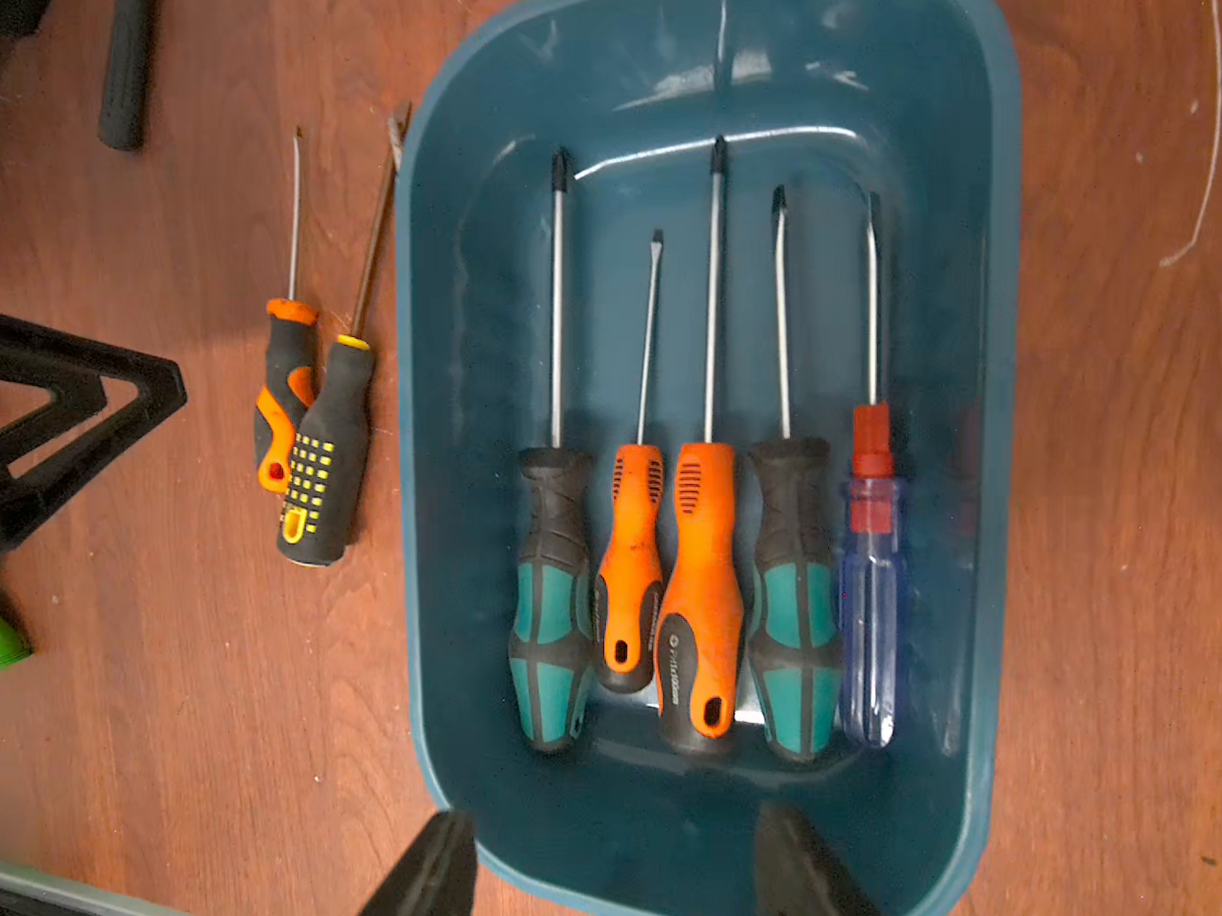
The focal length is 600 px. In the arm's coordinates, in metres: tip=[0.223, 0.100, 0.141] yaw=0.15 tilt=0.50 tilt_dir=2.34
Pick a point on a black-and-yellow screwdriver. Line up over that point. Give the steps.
Black-and-yellow screwdriver: at (332, 441)
Where the gripper would land: (730, 656)
Gap right in the picture ≈ -0.169 m
Gap up in the picture ≈ 0.068 m
Picture right, in the arm's axes = (cos(yaw), sin(yaw)) = (cos(0.15), sin(0.15)) = (0.989, 0.149)
Picture up, in the arm's axes = (-sin(yaw), cos(yaw)) = (-0.149, 0.989)
Move = gap right · picture right + gap up · picture up = -0.169 · (0.989, 0.149) + 0.068 · (-0.149, 0.989) = (-0.177, 0.042) m
New position = tip + move = (0.223, 0.100) + (-0.177, 0.042) = (0.046, 0.142) m
Distance to move = √((-0.177)² + 0.042²) = 0.182 m
Lined up before the move (within 0.02 m)? 0.182 ≥ 0.02, so no
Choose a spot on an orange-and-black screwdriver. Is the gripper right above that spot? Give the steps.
Orange-and-black screwdriver: at (698, 633)
Where the gripper would land: (730, 656)
Gap right in the picture ≈ -0.010 m
Gap up in the picture ≈ 0.006 m
Picture right, in the arm's axes = (cos(yaw), sin(yaw)) = (cos(0.15), sin(0.15)) = (0.989, 0.149)
Picture up, in the arm's axes = (-sin(yaw), cos(yaw)) = (-0.149, 0.989)
Move = gap right · picture right + gap up · picture up = -0.010 · (0.989, 0.149) + 0.006 · (-0.149, 0.989) = (-0.011, 0.004) m
New position = tip + move = (0.223, 0.100) + (-0.011, 0.004) = (0.212, 0.104) m
Distance to move = √((-0.011)² + 0.004²) = 0.012 m
Lined up (within 0.02 m)? 0.012 < 0.02, so yes
